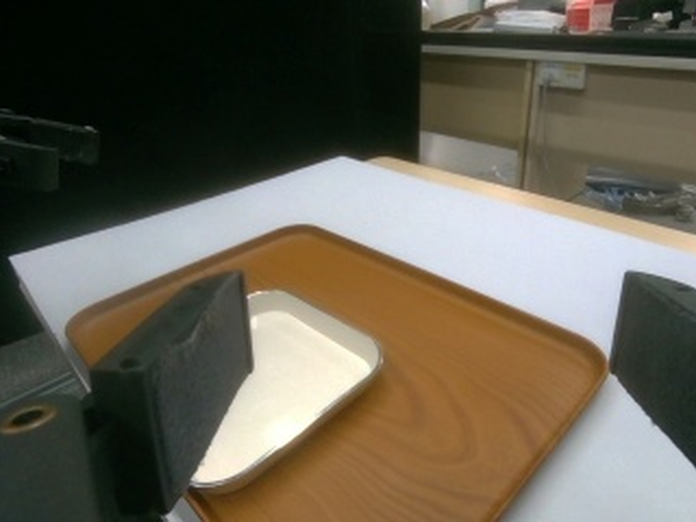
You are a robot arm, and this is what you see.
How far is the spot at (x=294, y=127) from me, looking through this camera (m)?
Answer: Close to 1.190m.
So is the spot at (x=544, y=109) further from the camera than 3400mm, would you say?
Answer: no
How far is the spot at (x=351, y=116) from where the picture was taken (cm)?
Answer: About 133.1cm.
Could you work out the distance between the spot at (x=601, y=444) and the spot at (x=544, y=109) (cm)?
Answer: Roughly 163.8cm in a straight line.
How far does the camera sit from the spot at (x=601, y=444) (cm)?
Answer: It's 29.4cm away.
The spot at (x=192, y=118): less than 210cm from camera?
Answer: yes
